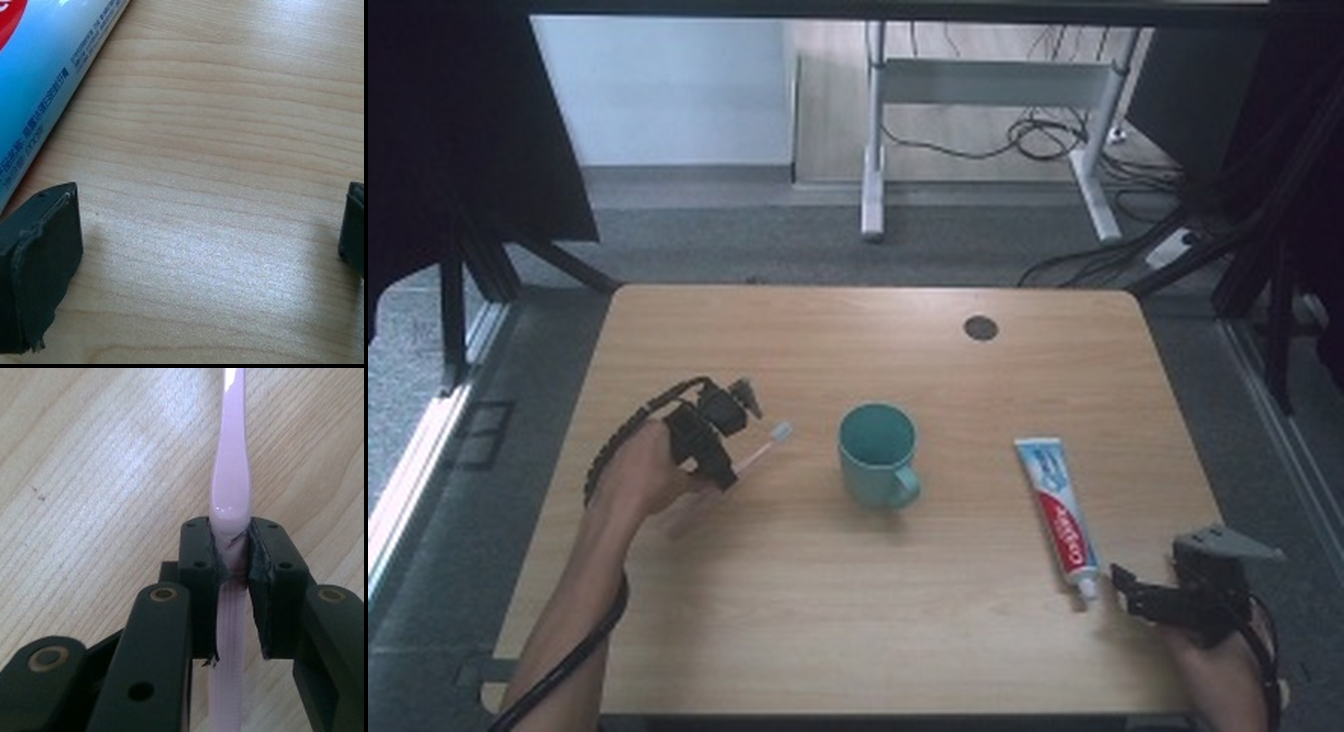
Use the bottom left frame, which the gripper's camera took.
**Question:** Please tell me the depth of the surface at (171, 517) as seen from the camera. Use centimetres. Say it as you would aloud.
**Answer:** Thirteen centimetres.

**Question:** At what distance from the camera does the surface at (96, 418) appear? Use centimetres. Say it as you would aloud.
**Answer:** Thirteen centimetres.

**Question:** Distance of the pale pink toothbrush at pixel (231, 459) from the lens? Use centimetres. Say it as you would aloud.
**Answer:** Nine centimetres.

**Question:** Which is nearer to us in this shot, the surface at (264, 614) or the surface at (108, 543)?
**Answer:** The surface at (264, 614).

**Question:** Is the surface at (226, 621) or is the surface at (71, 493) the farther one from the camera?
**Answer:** The surface at (71, 493).

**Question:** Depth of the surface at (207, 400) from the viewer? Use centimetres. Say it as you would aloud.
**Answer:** Twelve centimetres.

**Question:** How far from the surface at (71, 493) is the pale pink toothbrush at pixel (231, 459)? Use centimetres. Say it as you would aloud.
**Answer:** Seven centimetres.

